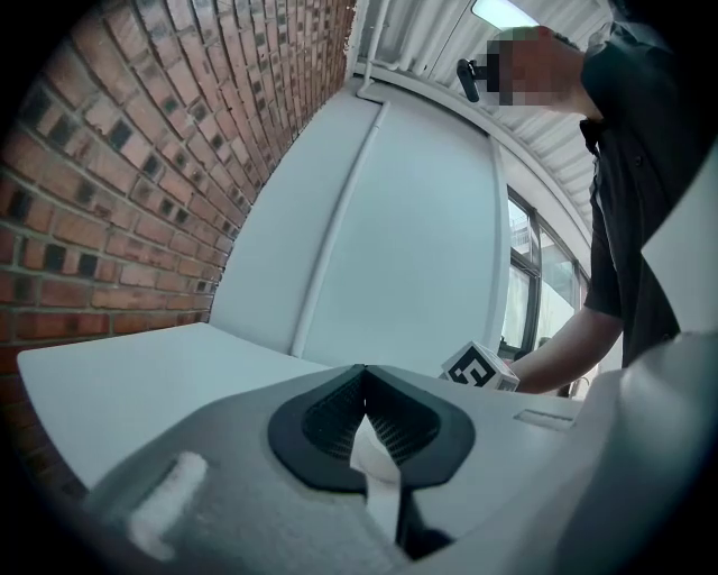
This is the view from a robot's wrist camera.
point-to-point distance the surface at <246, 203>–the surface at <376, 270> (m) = 0.624
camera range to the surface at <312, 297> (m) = 0.631
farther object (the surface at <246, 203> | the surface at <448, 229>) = surface at <448, 229>
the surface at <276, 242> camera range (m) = 0.649
